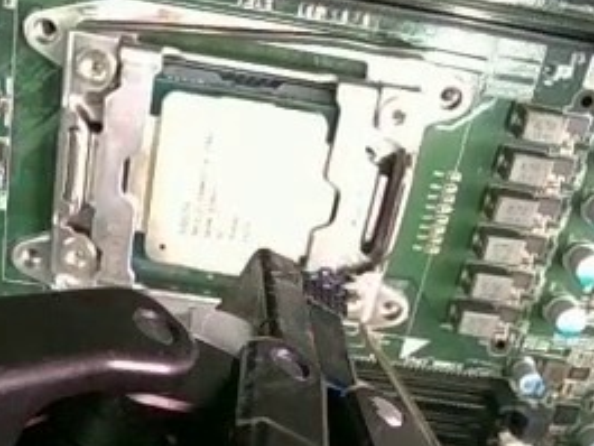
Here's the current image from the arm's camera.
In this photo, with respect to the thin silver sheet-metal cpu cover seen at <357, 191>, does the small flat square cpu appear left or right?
left

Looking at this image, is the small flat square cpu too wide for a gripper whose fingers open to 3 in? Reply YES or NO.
NO

